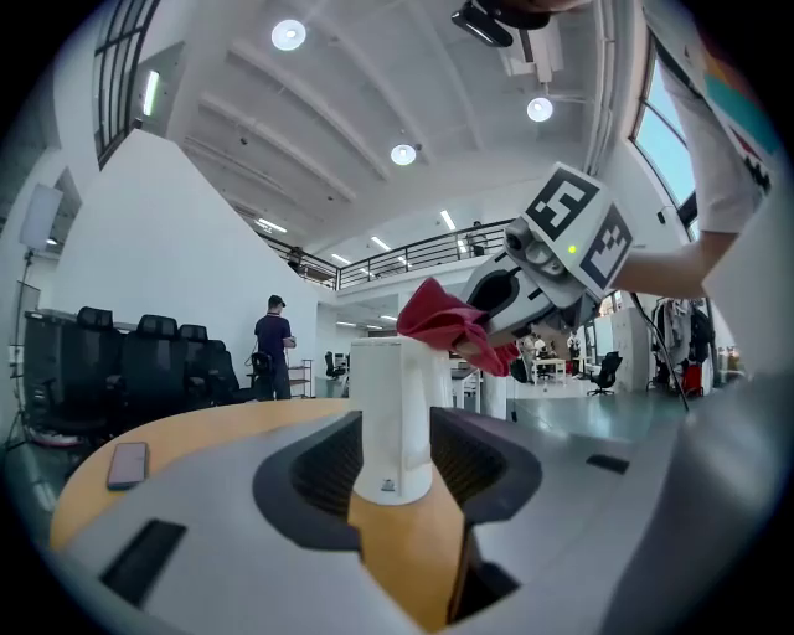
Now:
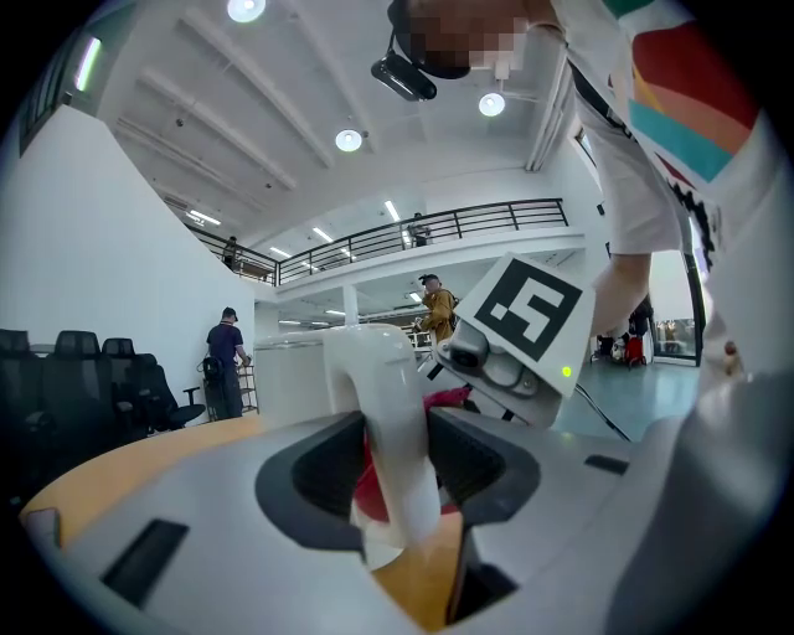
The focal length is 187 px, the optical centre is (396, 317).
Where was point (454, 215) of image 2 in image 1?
hidden
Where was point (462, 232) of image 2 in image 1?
hidden
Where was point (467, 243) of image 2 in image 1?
hidden
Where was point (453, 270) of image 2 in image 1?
hidden
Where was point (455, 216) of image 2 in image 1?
hidden
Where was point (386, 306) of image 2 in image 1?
hidden
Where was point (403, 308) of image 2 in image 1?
hidden
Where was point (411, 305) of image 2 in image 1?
hidden
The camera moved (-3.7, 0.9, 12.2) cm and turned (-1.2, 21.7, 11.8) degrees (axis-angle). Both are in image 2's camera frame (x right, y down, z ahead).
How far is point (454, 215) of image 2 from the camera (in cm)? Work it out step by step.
In image 1: hidden, so can't triangulate
Depth ~ 322.2 cm
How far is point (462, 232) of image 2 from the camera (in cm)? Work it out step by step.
In image 1: hidden, so can't triangulate
Depth ~ 320.3 cm
